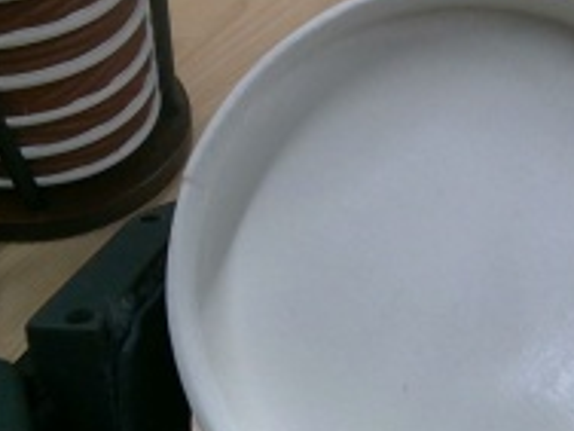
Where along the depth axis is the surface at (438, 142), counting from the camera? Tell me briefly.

About 8.1 cm from the camera.

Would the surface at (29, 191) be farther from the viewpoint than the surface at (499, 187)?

yes

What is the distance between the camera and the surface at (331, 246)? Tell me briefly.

About 8.2 cm.

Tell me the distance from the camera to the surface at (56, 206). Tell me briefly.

It's 24.1 cm away.

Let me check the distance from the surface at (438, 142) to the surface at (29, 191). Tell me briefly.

Estimated: 18.3 cm.

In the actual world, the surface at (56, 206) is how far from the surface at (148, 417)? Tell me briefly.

They're about 17.4 cm apart.

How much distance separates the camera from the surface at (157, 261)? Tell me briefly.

Depth: 8.7 cm.

